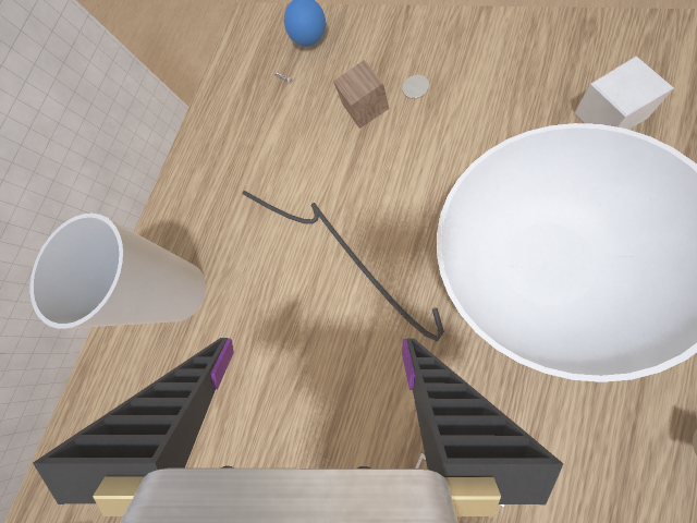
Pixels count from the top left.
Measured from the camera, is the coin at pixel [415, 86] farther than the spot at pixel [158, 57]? No
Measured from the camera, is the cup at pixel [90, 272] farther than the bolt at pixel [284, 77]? No
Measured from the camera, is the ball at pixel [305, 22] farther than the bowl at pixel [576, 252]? Yes
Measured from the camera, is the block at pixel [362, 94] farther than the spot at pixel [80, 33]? No
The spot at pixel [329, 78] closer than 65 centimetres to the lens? Yes
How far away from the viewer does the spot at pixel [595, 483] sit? Approximately 0.203 metres
